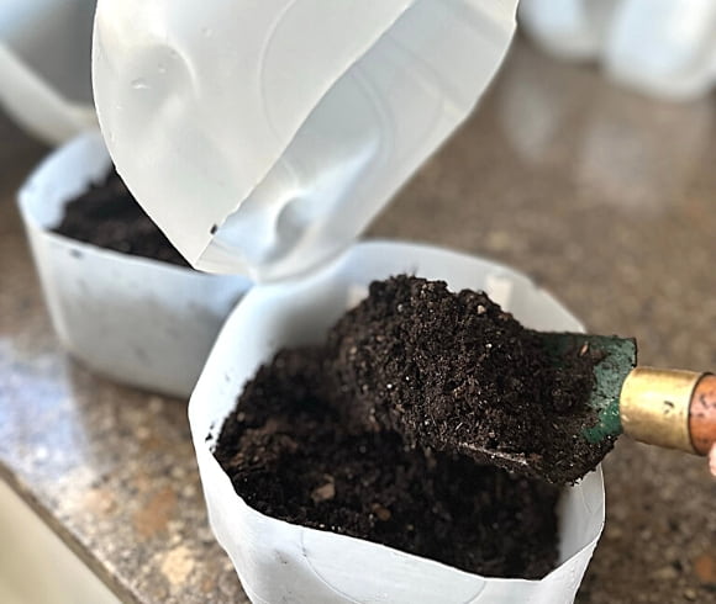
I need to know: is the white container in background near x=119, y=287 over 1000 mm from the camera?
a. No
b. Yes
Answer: a. No
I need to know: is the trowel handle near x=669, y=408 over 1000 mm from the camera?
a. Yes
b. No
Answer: b. No
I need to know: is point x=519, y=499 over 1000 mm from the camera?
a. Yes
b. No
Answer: b. No
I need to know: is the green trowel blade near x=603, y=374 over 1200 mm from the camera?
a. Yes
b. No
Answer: b. No
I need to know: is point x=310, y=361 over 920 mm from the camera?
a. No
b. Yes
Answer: a. No
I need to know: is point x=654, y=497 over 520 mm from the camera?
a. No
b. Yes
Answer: b. Yes
